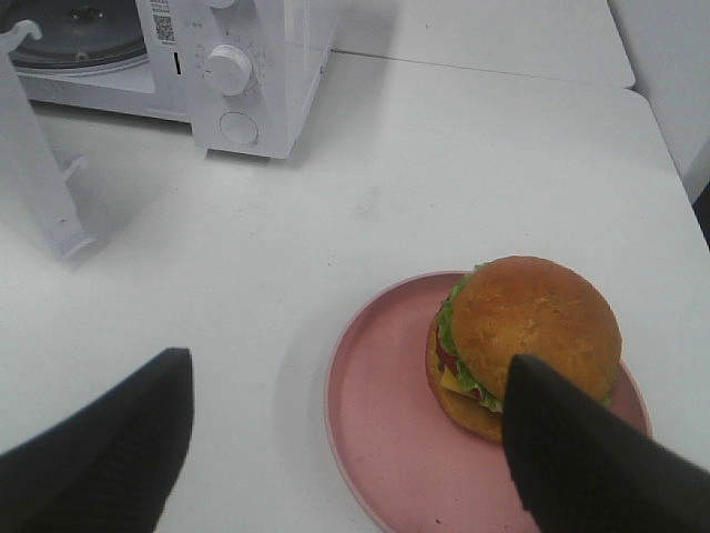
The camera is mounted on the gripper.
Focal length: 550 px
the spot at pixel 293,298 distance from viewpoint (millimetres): 434
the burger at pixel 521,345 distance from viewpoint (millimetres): 289
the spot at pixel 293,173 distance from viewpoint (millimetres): 537
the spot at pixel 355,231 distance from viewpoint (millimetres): 486
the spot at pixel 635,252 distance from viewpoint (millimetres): 486
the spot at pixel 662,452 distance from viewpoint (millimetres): 82
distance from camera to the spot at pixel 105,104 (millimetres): 521
